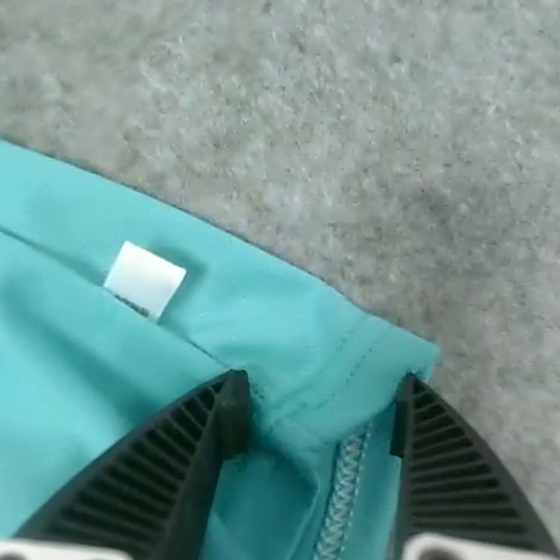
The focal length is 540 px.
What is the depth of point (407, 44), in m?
0.16
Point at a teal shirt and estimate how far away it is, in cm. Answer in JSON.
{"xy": [18, 360], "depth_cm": 11.8}
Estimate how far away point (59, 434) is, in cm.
11.8
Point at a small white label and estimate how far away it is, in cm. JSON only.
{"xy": [145, 281], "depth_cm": 12.3}
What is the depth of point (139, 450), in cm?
9.7
